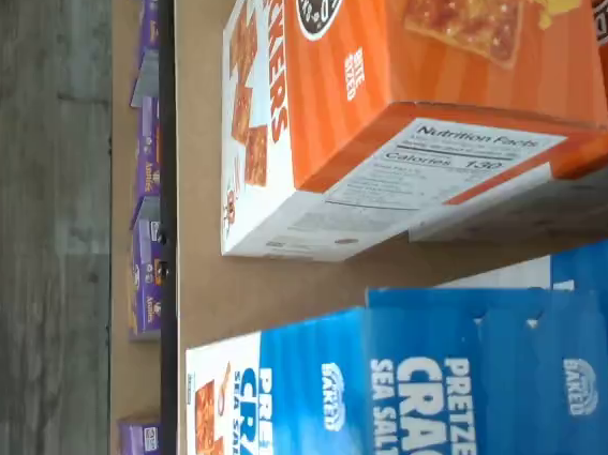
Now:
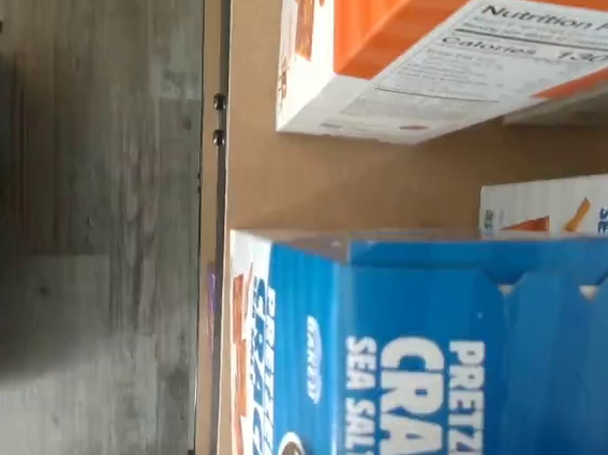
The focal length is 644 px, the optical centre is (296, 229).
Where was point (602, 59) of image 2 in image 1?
[496, 166]
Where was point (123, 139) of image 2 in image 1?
[27, 298]
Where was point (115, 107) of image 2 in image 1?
[19, 266]
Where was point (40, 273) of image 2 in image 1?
out of view
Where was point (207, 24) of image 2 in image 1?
[115, 183]
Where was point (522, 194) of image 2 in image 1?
hidden
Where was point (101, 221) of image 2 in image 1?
[1, 384]
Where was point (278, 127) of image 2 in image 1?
[224, 251]
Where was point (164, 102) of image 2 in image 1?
[70, 258]
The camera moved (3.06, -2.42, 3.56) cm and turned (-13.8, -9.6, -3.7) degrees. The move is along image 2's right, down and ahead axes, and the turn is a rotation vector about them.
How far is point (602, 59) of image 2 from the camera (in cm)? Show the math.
In image 1: (496, 166)
Lens distortion: small
Corrected for the turn = (496, 166) rotated by (13.8, 9.6, 3.7) degrees = (647, 10)
Disparity in y = 10 - 59 = -49 px
Pixels from centre = 10 - 229 = -219 px
Depth = (focal length × move down - pixels from centre × move ahead) / disparity = (644 × (-2.42) - (-219) × 3.56) / (-49) = (-1558.48 - (-779.64)) / (-49) = -778.84 / (-49) = 15.9 cm
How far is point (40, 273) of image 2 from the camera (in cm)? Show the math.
In image 1: out of view, so can't triangulate
Depth ≈ 98.6 cm
